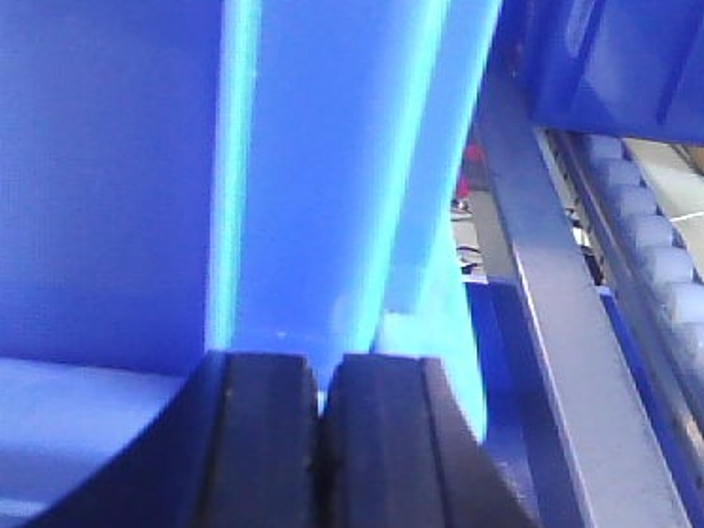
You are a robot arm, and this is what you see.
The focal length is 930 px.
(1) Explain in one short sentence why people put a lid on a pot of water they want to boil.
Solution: A lid traps heat, so the water boils sooner.
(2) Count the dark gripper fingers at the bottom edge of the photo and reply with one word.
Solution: Two
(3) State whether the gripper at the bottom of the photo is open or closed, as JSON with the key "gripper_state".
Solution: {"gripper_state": "closed"}
(4) How far into the scene is the spot at pixel (629, 269), counting from the camera?
Solution: Roughly 0.544 m
(5) Work out whether the spot at pixel (593, 483) or the spot at pixel (303, 307) is the more distant one.
Solution: The spot at pixel (593, 483)
(6) What's the distance to the spot at pixel (23, 404) from the camera position?
Solution: Roughly 0.146 m
(7) What distance separates the blue bin seen at (99, 89) from the camera?
Solution: Roughly 0.117 m
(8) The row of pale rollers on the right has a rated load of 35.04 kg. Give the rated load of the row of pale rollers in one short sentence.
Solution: The row of pale rollers has a rated load of 35.04 kg.
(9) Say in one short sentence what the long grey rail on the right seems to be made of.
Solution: The long grey rail seems to be made of metal.
